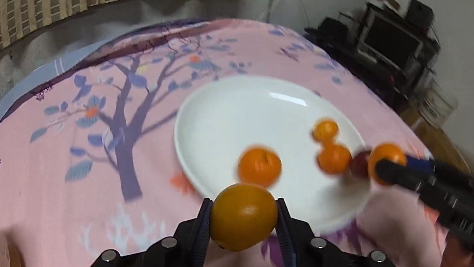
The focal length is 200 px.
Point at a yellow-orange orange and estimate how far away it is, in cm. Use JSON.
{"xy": [242, 213], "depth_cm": 9.8}
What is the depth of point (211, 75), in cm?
36.0
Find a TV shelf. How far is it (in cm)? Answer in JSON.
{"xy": [374, 66], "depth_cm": 91.3}
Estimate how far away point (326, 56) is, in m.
0.521
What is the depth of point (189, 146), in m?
0.216
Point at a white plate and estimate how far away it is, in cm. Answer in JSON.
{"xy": [233, 108], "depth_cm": 29.0}
